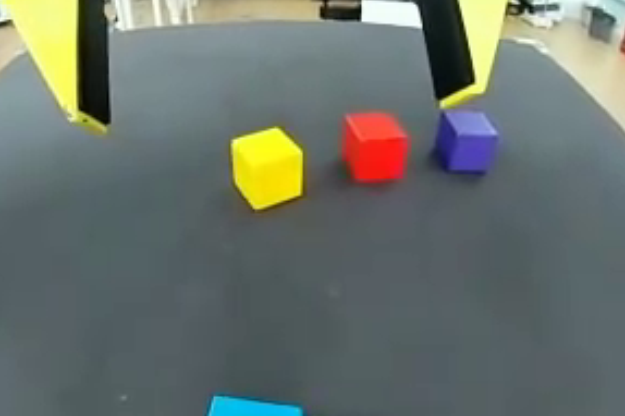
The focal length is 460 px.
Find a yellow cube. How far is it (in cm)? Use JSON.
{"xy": [266, 162], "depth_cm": 23.9}
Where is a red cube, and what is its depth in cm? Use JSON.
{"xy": [373, 140], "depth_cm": 25.3}
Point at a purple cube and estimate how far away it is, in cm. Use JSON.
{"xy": [464, 142], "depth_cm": 26.2}
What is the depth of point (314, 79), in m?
0.373
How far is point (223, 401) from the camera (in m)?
0.144
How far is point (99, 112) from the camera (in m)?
0.099
